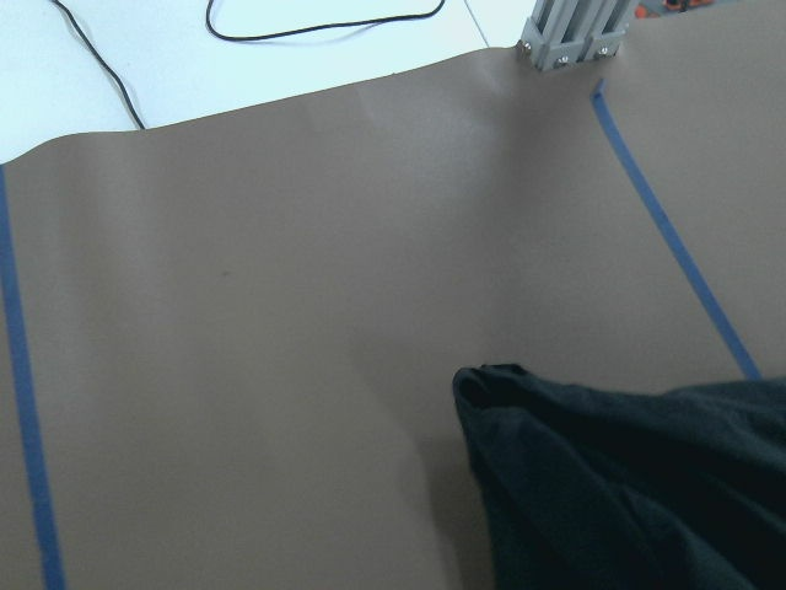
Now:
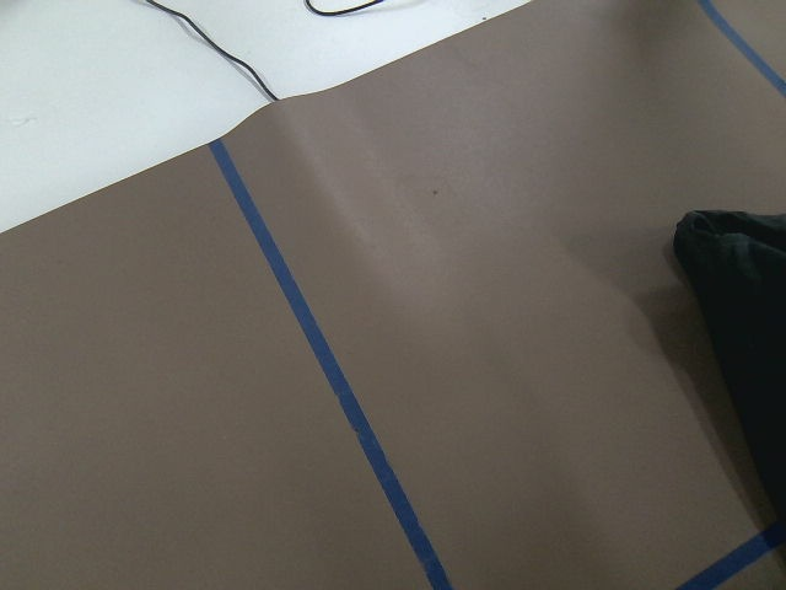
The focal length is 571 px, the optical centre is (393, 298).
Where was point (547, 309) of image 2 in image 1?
[308, 440]
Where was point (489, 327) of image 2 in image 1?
[233, 450]
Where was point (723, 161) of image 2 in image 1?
[566, 296]
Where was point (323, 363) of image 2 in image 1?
[24, 459]
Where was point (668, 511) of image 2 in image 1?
out of view
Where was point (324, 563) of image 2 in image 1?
out of view
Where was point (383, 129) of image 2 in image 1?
[191, 188]
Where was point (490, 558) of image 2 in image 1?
out of view
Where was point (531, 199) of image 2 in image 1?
[332, 302]
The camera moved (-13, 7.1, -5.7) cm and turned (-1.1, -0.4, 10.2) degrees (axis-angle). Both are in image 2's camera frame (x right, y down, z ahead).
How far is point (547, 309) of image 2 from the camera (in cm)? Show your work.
In image 1: (308, 440)
Lens distortion: small
With the camera's turn undone = (308, 440) rotated by (1.1, 0.4, -10.2) degrees = (338, 441)
Parallax in x = 338 - 547 = -209 px
Pixels from centre = 338 - 393 = -55 px
Depth = (focal length × move right - pixels from centre × move ahead) / parallax = (571 × (-13) - (-55) × (-5.7)) / (-209) = (-7423 - 313.5) / (-209) = -7736.5 / (-209) = 37.0 cm
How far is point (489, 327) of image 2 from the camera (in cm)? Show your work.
In image 1: (233, 450)
Lens distortion: small
With the camera's turn undone = (233, 450) rotated by (1.1, 0.4, -10.2) degrees = (266, 463)
Parallax in x = 266 - 489 = -223 px
Pixels from centre = 266 - 393 = -127 px
Depth = (focal length × move right - pixels from centre × move ahead) / parallax = (571 × (-13) - (-127) × (-5.7)) / (-223) = (-7423 - 723.9) / (-223) = -8146.9 / (-223) = 36.5 cm
